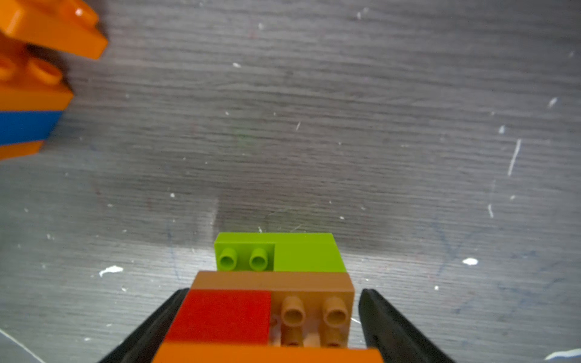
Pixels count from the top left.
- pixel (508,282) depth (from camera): 11 centimeters.
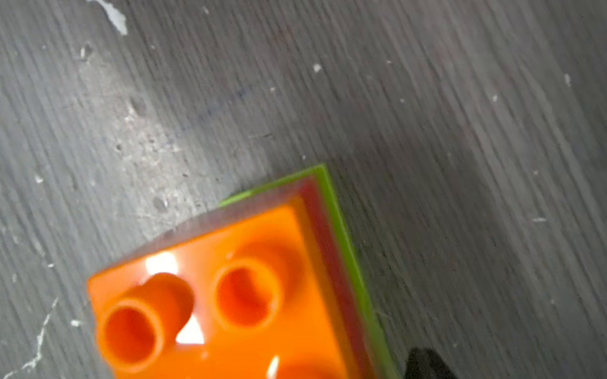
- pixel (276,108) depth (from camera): 12 centimeters.
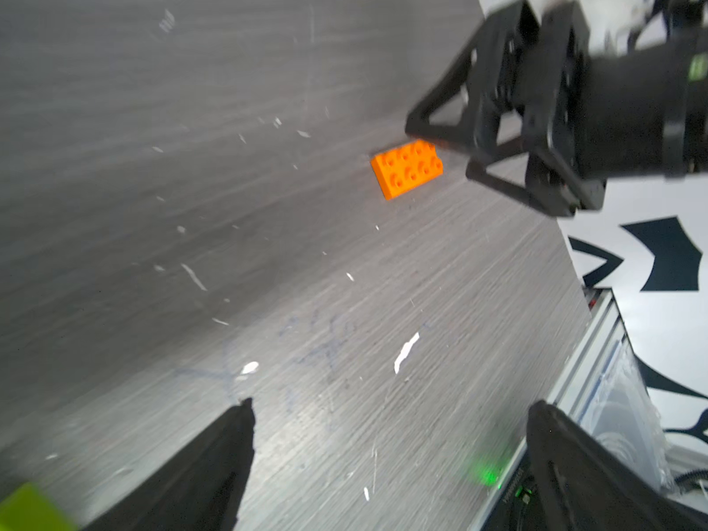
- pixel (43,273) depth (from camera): 14 centimeters.
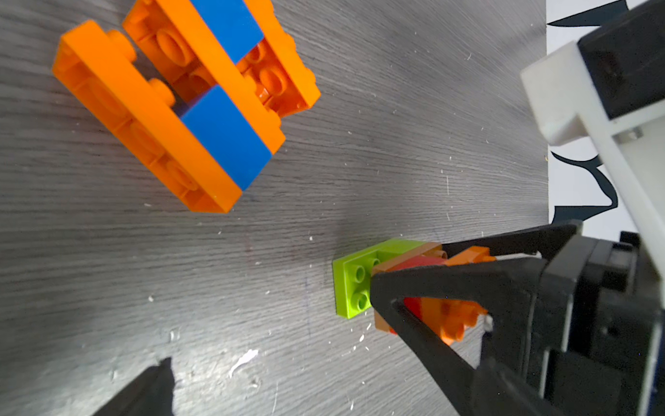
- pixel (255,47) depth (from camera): 14 centimeters.
